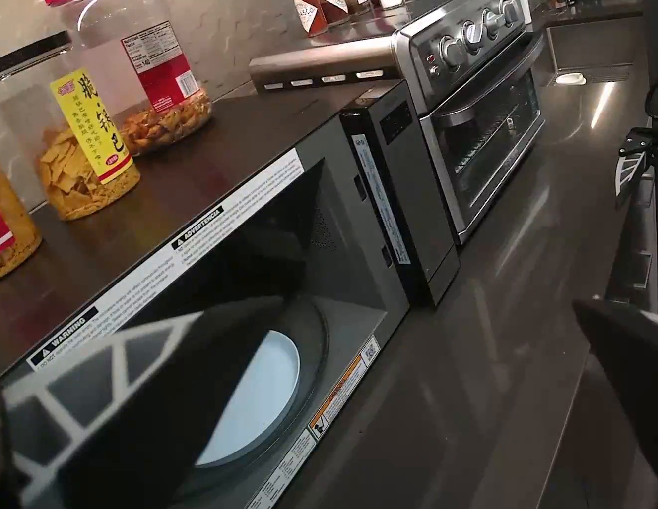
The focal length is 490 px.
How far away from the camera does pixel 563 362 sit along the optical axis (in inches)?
20.24

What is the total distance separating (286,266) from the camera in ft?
2.272

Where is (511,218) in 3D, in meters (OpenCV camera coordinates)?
(0.294, -0.052, 0.755)

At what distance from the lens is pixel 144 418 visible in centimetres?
8.0

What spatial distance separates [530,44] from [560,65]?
3.539ft

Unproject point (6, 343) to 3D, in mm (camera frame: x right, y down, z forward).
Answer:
(-227, 65, 348)

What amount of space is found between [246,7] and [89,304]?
0.669 m

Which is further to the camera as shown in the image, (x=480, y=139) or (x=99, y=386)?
(x=480, y=139)

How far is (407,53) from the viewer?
55.8 cm

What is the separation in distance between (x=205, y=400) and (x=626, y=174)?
1.584ft

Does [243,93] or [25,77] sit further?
[243,93]

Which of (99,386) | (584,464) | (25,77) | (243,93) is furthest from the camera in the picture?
(243,93)

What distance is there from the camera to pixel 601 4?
159.0 centimetres

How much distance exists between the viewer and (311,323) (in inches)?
25.44

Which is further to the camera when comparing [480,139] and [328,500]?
[480,139]

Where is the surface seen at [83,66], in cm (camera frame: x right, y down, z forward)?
(-25.3, -18.3, 48.3)

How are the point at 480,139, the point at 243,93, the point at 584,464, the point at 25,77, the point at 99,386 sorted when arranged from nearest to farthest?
the point at 99,386 < the point at 25,77 < the point at 584,464 < the point at 480,139 < the point at 243,93

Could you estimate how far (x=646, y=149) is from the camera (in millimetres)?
442

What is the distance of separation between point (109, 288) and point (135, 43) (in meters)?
0.335

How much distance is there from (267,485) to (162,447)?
18.19 inches

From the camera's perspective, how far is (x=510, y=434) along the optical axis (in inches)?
18.77

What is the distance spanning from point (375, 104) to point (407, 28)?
14.2 centimetres

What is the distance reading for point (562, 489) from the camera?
0.473 m
